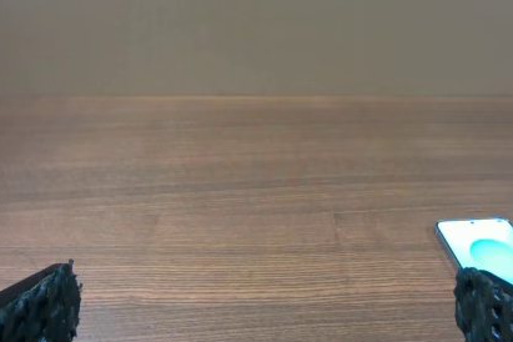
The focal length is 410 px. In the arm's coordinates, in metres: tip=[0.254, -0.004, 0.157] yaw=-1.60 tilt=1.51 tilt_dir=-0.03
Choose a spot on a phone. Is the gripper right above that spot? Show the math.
Phone: at (483, 242)
Going straight down, the gripper lands: below the image
Offset right in the image ≈ 0.180 m
Offset up in the image ≈ 0.191 m
Image right, in the arm's axes = (cos(yaw), sin(yaw)) = (cos(-1.60), sin(-1.60)) = (-0.029, -1.000)
Image up, in the arm's axes = (-sin(yaw), cos(yaw)) = (1.000, -0.029)
Move = offset right · image right + offset up · image up = 0.180 · (-0.029, -1.000) + 0.191 · (1.000, -0.029) = (0.186, -0.186) m
Goal = tip + move = (0.254, -0.004) + (0.186, -0.186) = (0.440, -0.190) m
Length of the move = √(0.186² + (-0.186)²) = 0.263 m
Lined up (within 0.02 m)? 0.263 ≥ 0.02, so no
